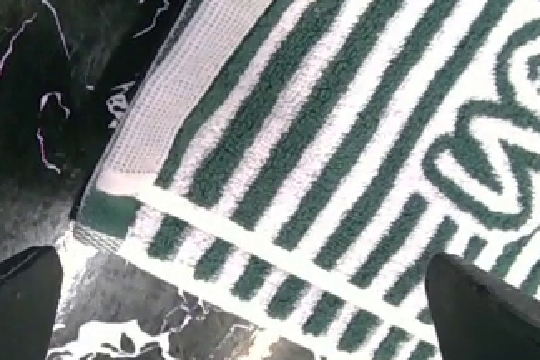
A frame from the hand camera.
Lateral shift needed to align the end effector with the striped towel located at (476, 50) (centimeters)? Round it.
I'd say 7 cm right.
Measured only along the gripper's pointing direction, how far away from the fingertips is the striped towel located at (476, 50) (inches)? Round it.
Something like 3 in.
